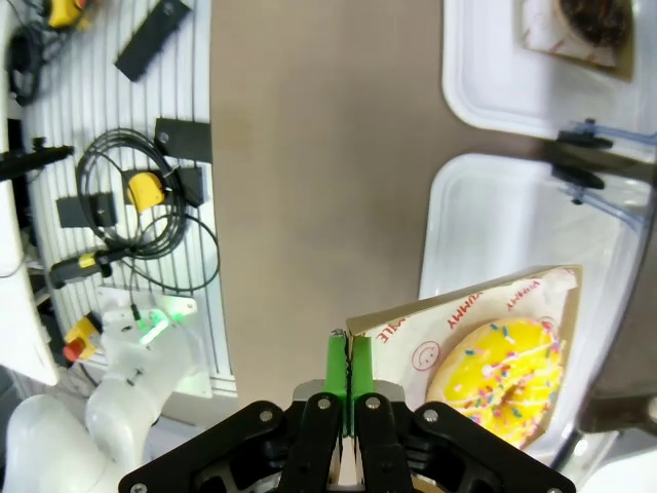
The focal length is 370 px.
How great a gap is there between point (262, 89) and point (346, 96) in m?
0.089

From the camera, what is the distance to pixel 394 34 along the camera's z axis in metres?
0.326

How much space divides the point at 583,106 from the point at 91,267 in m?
0.787

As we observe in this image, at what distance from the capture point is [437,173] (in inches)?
14.76

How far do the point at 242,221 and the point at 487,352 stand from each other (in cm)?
32.6

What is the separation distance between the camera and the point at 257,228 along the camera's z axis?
422 millimetres

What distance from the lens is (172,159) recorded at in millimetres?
537

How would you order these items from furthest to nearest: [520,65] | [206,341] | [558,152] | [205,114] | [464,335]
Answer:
1. [206,341]
2. [205,114]
3. [558,152]
4. [520,65]
5. [464,335]

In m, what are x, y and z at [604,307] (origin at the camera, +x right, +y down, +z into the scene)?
(0.368, 0.070, 0.400)

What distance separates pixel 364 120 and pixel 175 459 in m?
0.351

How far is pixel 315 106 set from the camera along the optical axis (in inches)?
14.33

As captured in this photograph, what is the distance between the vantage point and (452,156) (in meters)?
0.366

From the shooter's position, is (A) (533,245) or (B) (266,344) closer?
(A) (533,245)

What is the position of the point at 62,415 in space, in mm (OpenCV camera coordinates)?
(-338, 202, 352)

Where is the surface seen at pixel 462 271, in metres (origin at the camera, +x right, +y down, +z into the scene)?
(0.151, 0.019, 0.405)

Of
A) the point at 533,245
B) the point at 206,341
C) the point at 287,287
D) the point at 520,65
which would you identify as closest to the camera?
the point at 520,65

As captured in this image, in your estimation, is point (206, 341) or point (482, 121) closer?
point (482, 121)

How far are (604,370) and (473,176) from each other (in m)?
0.225

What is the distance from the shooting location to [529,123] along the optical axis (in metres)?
0.321

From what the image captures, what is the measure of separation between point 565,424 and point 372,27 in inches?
24.83

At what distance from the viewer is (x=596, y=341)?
419 millimetres

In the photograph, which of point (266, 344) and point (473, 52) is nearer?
point (473, 52)

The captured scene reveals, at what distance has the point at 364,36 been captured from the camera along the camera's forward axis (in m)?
0.331
